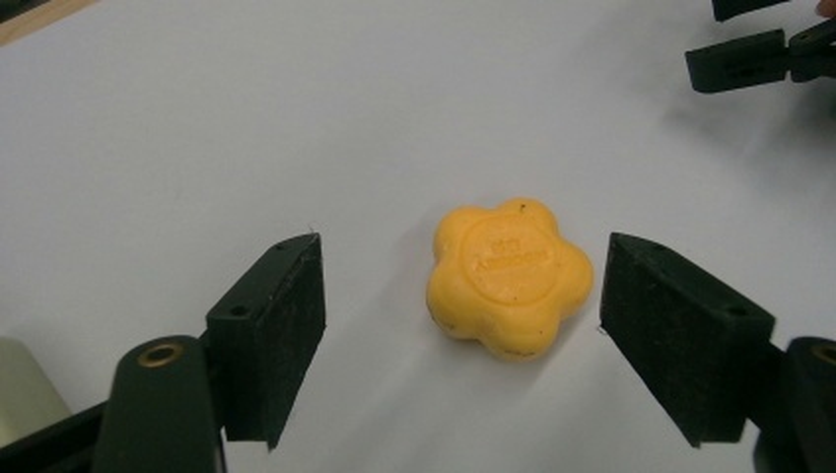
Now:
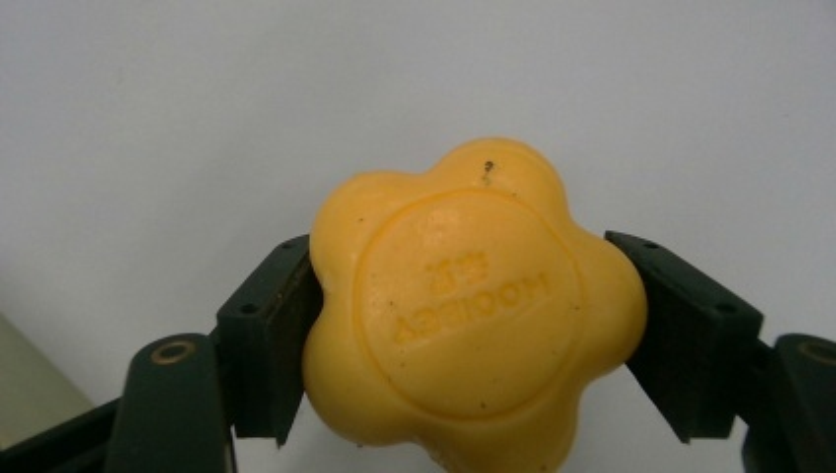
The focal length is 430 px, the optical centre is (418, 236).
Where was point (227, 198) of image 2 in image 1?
hidden
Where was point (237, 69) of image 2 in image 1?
[271, 192]
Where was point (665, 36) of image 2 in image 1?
[596, 188]
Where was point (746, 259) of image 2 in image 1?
hidden
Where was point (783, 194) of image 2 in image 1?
hidden
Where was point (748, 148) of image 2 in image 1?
hidden
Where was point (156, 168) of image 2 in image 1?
[197, 261]
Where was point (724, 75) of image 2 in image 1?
[641, 219]
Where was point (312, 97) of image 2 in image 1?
[325, 216]
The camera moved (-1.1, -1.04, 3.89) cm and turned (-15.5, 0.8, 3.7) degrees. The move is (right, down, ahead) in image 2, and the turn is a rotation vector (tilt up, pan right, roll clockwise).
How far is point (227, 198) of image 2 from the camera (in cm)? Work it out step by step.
In image 1: hidden, so can't triangulate
Depth by eye ≈ 15.3 cm
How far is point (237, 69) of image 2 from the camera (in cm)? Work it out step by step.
In image 1: (271, 192)
Lens distortion: small
With the camera's turn undone = (271, 192) rotated by (15.5, -0.8, -3.7) degrees = (248, 78)
Disparity in x = 248 - 237 = 11 px
Pixels from centre = 248 - 418 = -170 px
Depth = (focal length * move right - pixels from centre * move ahead) / disparity = (430 * (-1.1) - (-170) * 3.89) / 11 = (-473 - (-661.3)) / 11 = 188.3 / 11 = 17.1 cm
